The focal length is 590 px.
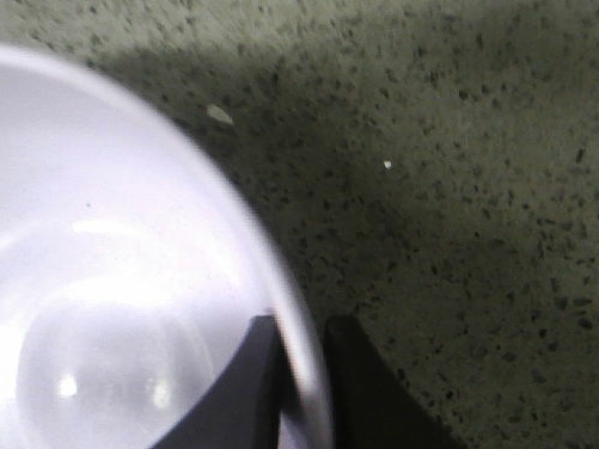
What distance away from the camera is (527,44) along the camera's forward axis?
0.15 m

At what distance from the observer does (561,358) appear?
0.14 metres

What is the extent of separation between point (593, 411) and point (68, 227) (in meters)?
0.13

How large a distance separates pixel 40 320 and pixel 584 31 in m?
0.15

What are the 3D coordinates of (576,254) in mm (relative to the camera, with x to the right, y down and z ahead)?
(67, 7, 143)

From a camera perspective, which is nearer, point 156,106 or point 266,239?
point 266,239

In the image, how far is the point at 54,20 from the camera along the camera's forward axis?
0.16 m

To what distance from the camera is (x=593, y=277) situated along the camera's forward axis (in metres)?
0.14

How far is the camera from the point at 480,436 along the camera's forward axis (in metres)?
0.14

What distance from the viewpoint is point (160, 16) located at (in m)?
0.15

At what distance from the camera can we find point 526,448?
0.14m

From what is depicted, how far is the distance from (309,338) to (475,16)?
0.10 m

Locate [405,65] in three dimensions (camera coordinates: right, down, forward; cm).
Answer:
(2.7, -4.0, 14.9)

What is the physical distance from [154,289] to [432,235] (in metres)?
0.07

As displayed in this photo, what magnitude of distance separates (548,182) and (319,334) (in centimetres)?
6.7

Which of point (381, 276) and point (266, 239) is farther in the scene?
point (381, 276)

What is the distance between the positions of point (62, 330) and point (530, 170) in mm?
120

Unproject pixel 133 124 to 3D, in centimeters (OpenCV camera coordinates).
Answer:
(-3.0, -1.8, 10.9)

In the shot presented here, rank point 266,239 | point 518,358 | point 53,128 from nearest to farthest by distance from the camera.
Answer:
point 266,239 < point 53,128 < point 518,358

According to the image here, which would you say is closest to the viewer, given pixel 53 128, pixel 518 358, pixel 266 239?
pixel 266 239

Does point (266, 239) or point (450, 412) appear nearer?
point (266, 239)

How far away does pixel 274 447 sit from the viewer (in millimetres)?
88

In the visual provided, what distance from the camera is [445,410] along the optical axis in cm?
14.4
